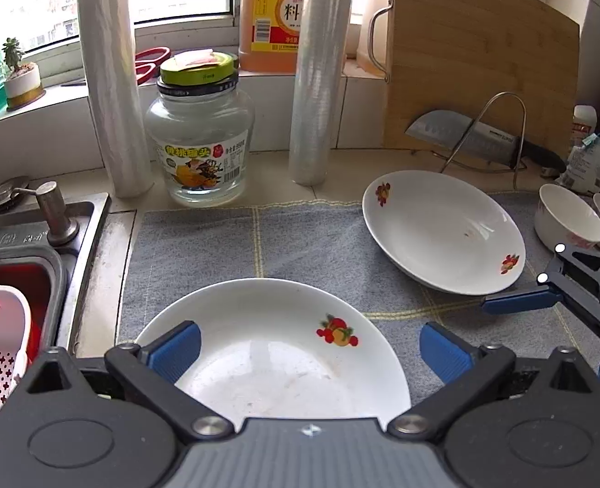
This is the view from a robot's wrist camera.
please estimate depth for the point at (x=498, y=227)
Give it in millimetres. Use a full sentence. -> The distance from the camera to the point at (x=498, y=227) is 343 mm.
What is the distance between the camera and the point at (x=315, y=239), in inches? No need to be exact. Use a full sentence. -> The point at (x=315, y=239) sits 13 in from the camera.
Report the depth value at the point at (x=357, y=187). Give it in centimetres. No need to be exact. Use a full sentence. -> In this image, the depth of the point at (x=357, y=187) is roughly 41 cm.
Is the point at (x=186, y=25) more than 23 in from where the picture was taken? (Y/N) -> N.
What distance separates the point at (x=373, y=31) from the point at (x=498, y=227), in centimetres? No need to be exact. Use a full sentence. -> Between the point at (x=373, y=31) and the point at (x=498, y=227), the distance is 27 cm.
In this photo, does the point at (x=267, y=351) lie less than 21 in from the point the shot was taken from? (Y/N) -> Y.
